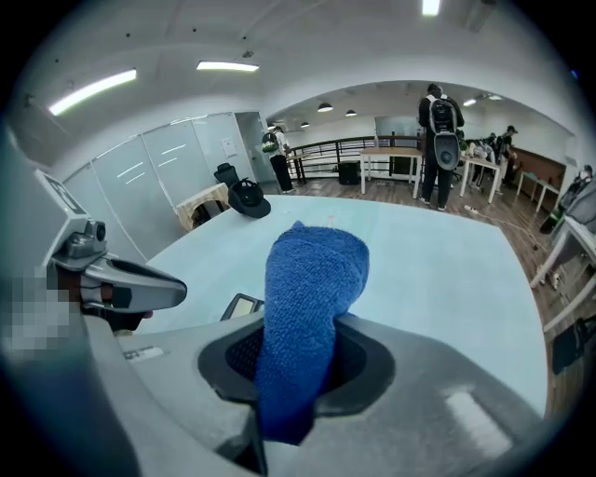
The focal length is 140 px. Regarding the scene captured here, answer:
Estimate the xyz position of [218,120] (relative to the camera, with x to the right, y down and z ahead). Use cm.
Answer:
(-185.0, -267.9, 231.7)

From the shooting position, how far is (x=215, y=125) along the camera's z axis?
91.10 inches

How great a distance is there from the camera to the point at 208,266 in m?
0.349

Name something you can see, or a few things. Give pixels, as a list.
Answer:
- blue cloth [313, 280]

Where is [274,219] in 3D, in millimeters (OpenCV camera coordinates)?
(-96, -75, 500)

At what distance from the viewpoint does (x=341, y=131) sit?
4471mm

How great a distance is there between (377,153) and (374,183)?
37.05 inches

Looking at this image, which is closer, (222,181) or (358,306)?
(358,306)

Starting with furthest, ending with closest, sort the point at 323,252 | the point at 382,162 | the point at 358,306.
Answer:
1. the point at 382,162
2. the point at 358,306
3. the point at 323,252

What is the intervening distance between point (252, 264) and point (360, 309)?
251 millimetres

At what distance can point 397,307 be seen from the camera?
17.6 cm

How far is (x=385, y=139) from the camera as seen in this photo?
7.643ft

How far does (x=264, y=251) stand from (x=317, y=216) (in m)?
0.202

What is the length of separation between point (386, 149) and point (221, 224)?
9.472ft

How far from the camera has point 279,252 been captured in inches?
3.58

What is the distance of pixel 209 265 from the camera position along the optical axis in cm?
35.1

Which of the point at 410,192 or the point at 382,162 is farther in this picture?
the point at 382,162

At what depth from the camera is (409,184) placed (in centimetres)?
231.0
